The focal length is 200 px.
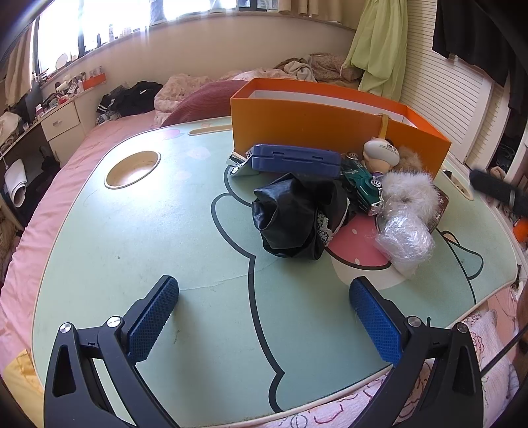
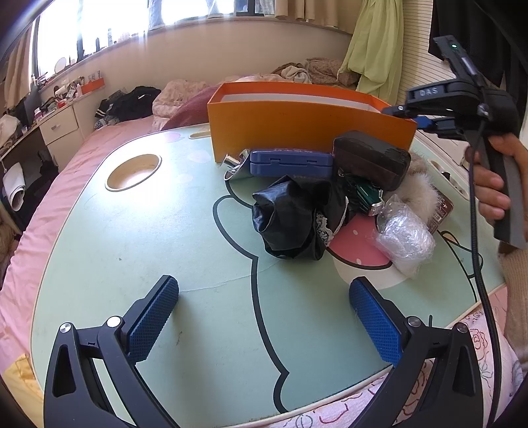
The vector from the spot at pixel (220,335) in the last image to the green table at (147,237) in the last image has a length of 10cm.
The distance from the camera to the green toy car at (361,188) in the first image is 15cm.
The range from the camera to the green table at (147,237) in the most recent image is 15cm.
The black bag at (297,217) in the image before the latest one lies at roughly 10cm from the camera.
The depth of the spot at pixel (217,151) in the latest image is 21cm.
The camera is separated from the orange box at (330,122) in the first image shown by 16cm.
